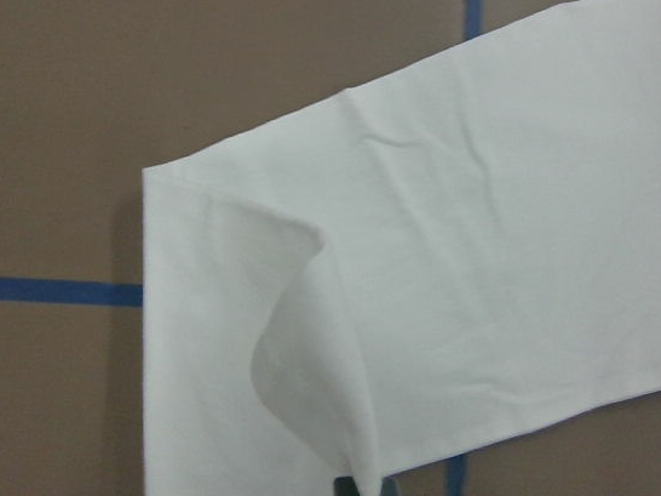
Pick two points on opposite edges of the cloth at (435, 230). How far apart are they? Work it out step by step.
Real size ≈ 18.7 cm
Endpoints: (381, 78), (509, 436)
Size in pixels = sqrt((509 - 381)^2 + (436 - 78)^2) = 380 px
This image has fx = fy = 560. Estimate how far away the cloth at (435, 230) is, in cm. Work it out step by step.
Depth = focal length * real size / size in pixels = 560 * 18.7 / 380 = 27.6 cm
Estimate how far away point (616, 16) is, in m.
0.323
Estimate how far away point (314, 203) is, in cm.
27.3
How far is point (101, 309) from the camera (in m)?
0.248
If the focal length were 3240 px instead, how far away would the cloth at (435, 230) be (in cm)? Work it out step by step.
Depth = focal length * real size / size in pixels = 3240 * 18.7 / 380 = 159.4 cm
